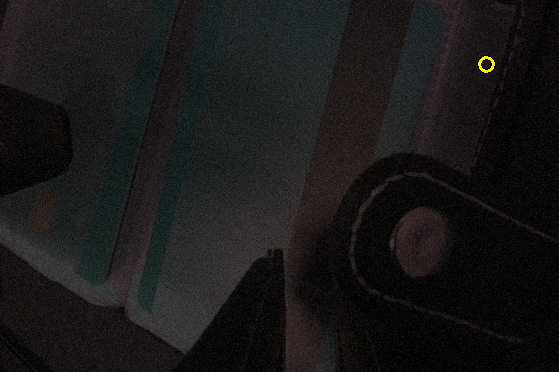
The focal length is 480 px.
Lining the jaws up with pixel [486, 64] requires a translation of 3.2 cm right and 4.1 cm up.
